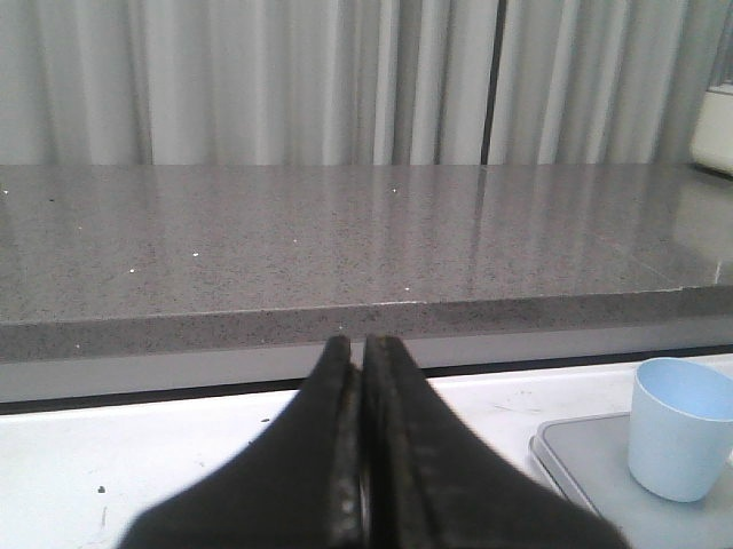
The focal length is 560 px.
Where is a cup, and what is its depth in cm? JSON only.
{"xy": [680, 428], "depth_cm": 38.0}
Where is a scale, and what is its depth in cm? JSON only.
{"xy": [581, 452], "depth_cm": 45.7}
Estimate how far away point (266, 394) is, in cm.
57.7
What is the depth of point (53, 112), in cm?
103.0
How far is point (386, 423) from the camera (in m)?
0.088
